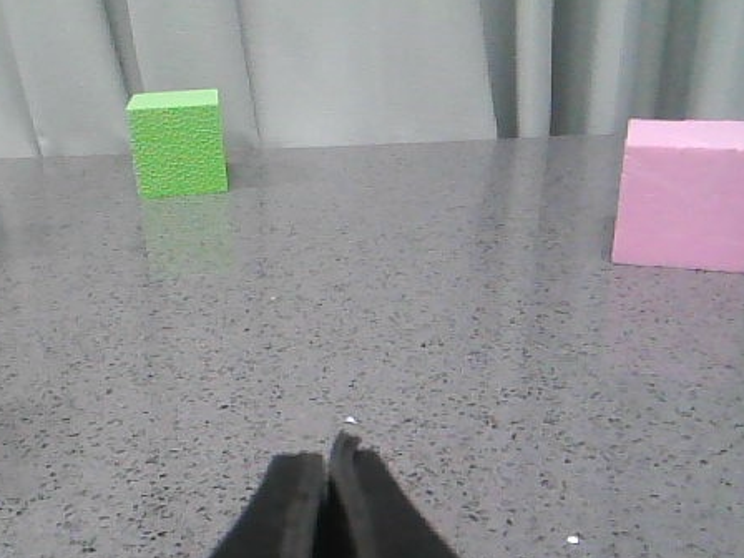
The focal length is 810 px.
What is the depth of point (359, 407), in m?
0.296
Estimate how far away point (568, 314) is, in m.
0.359
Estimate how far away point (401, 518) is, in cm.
9.3
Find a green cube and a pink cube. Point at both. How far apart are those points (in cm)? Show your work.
Green cube: at (176, 125), depth ≈ 53.9 cm
Pink cube: at (693, 175), depth ≈ 37.9 cm
Difference across the image ≈ 27.5 cm
Depth difference = 53.9 - 37.9 = 16.0 cm
Total distance = √(difference across the image² + depth difference²) = √(27.5² + 16.0²) = 31.8 cm
